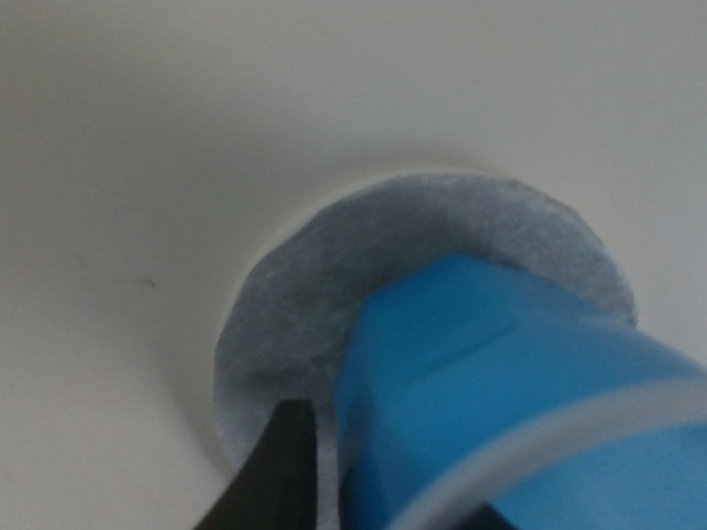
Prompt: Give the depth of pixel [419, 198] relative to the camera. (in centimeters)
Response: 13.0 centimeters from the camera.

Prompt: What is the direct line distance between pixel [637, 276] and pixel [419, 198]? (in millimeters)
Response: Looks like 54 millimeters.

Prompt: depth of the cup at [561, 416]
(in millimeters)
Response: I'd estimate 142 millimeters.

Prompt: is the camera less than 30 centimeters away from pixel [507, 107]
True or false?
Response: True.

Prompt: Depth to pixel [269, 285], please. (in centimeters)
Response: The camera is 13.1 centimeters from pixel [269, 285].

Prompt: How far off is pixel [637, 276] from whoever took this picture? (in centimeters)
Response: It's about 15.3 centimeters away.

